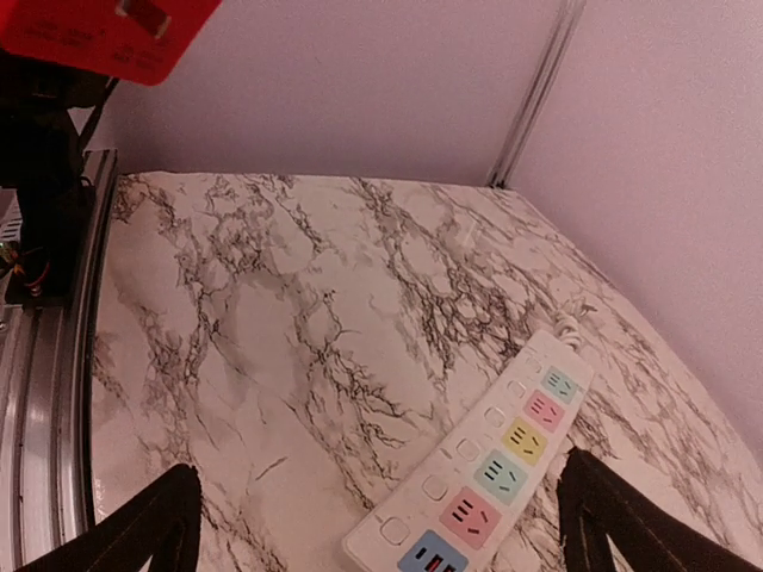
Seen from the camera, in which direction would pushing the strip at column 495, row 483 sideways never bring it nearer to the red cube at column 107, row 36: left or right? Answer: right
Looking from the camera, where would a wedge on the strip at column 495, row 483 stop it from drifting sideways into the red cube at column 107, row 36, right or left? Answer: left
